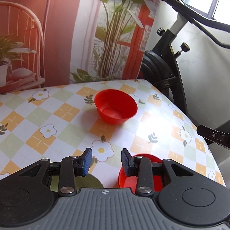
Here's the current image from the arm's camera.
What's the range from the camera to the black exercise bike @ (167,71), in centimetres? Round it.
Its depth is about 68 centimetres.
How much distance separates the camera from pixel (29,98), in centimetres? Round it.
It's roughly 35 centimetres from the lens.
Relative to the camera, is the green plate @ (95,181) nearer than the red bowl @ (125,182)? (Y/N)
Y.
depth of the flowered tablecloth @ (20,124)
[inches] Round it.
I'd say 11 inches.
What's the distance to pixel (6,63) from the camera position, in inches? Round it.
Approximately 13 inches.
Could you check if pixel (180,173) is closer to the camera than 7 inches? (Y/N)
Y.
